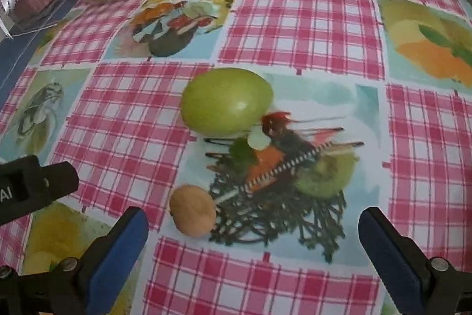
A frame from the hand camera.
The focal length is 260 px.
Using top-left origin pixel coordinates, which of the green fruit seen at (223, 102) or the brown fruit seen at (192, 207) has the maximum vertical coordinate? Answer: The brown fruit
Once the picture is rotated 180 degrees, which would have the smaller top-origin y pixel value, the green fruit seen at (223, 102) or the brown fruit seen at (192, 207)? Answer: The brown fruit
